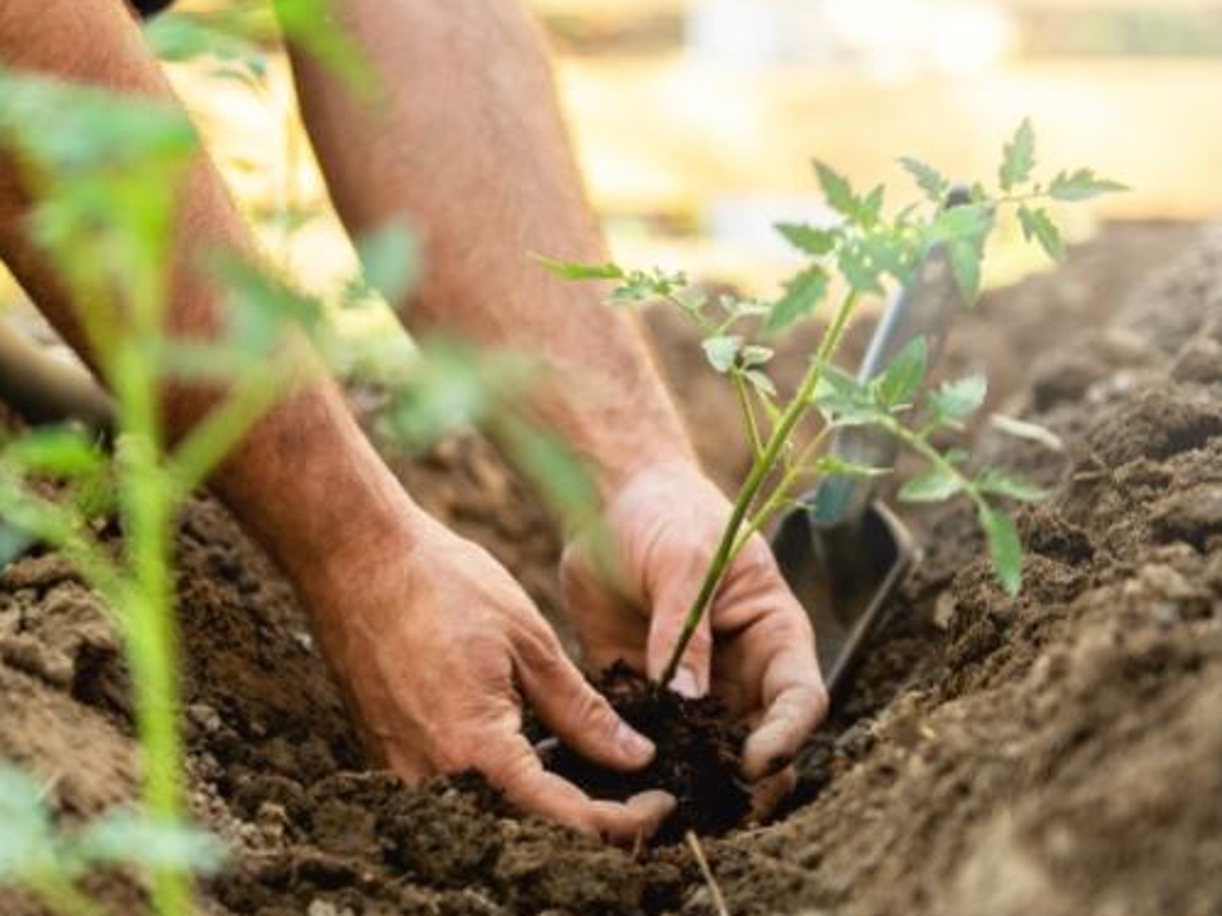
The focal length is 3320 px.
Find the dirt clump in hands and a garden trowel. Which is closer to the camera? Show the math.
Dirt clump in hands: at (677, 758), depth ≈ 130.4 cm
Garden trowel: at (850, 510), depth ≈ 150.5 cm
Comparison: 130.4 < 150.5
Closer to the camera: dirt clump in hands
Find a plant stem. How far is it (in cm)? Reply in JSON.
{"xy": [155, 615], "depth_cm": 97.0}
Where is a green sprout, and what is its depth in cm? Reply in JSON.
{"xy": [826, 385], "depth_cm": 120.0}
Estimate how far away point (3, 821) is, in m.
0.95
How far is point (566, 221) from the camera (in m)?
1.51
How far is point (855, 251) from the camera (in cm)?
117.2
